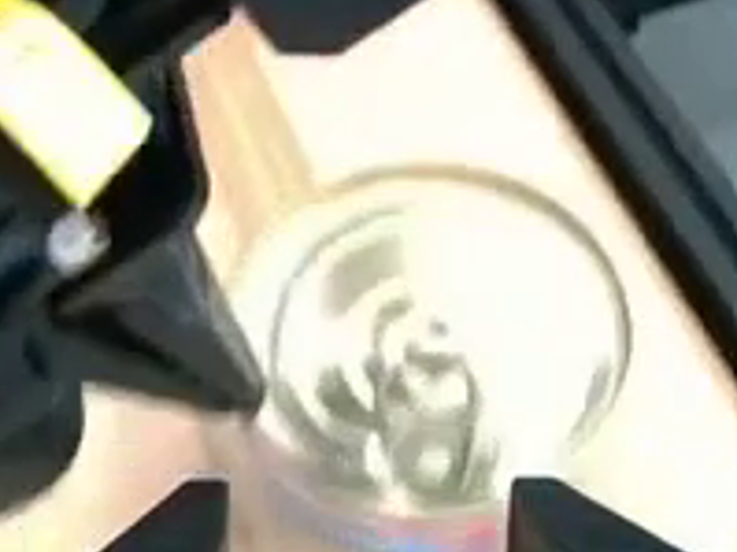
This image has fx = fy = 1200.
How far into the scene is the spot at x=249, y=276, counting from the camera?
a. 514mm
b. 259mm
b
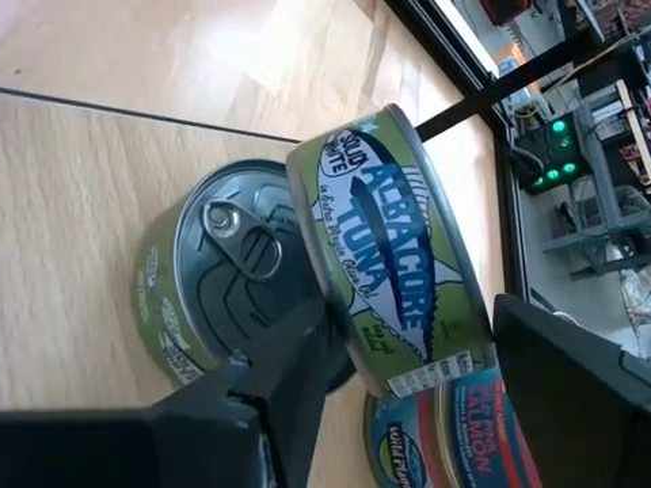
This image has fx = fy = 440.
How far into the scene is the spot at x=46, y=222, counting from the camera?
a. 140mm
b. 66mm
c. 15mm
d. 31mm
a
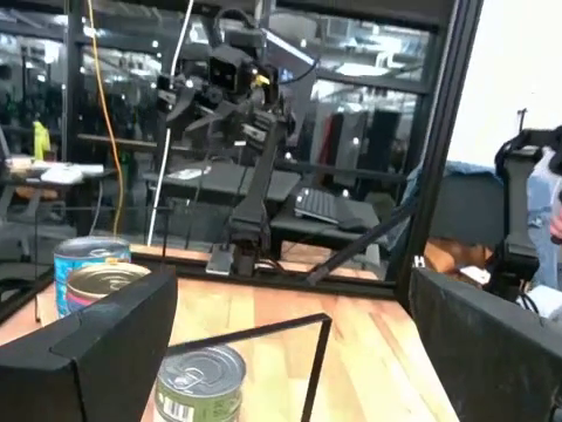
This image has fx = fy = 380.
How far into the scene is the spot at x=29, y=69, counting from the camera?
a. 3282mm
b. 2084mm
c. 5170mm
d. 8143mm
a
